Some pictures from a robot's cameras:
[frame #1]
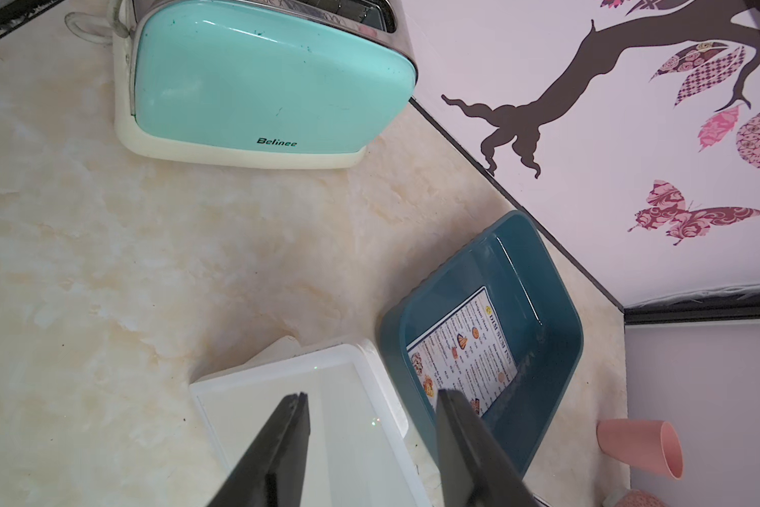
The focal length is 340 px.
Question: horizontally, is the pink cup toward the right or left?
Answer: right

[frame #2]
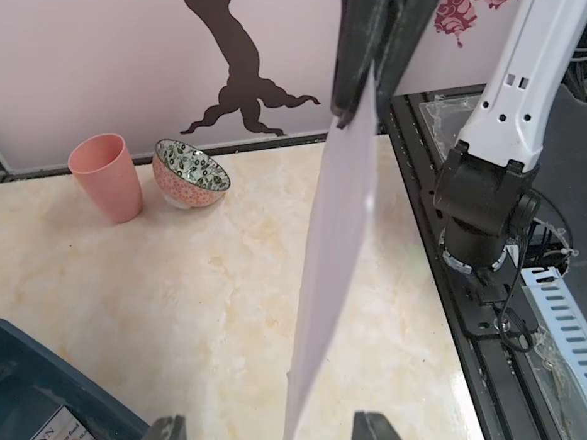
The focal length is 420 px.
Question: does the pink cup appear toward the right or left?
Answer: left

